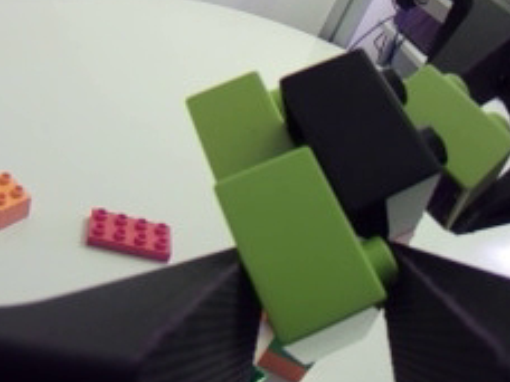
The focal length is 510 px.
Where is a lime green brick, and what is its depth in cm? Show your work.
Pixel: (323, 275)
Opposite edges: (272, 159), (343, 319)
Apparent size = sqrt((343 - 272)^2 + (319 - 159)^2) = 175 px
Real size ≈ 3.1 cm
Distance from the camera = focal length * real size / apparent size = 510 * 3.1 / 175 = 9.0 cm
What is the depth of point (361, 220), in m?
0.095
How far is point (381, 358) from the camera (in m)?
0.361
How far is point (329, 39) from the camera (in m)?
1.158
